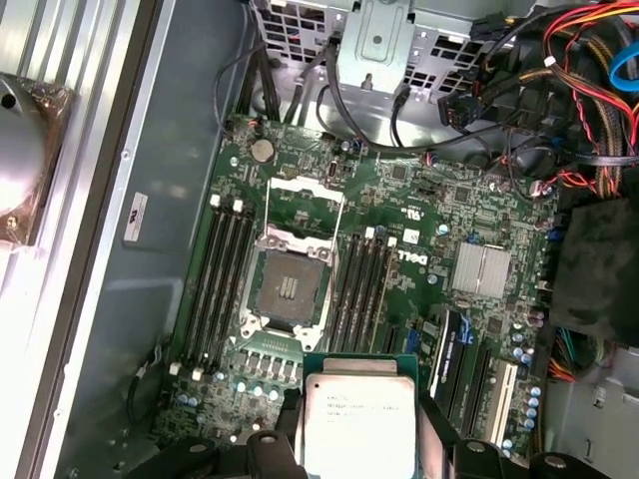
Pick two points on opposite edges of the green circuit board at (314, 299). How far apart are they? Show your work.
True size: about 30.8 cm
Opposite edges: (189, 274), (533, 344)
Size in the image = sqrt((533 - 189)^2 + (344 - 274)^2) = 351 px
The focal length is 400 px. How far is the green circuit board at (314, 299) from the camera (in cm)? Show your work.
Depth = focal length * true size / size in the image = 400 * 30.8 / 351 = 35.1 cm
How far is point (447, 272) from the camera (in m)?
0.35
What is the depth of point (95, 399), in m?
0.25
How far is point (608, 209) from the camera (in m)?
0.28
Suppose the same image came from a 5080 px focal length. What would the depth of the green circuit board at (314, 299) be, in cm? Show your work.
Depth = focal length * true size / size in the image = 5080 * 30.8 / 351 = 445.8 cm
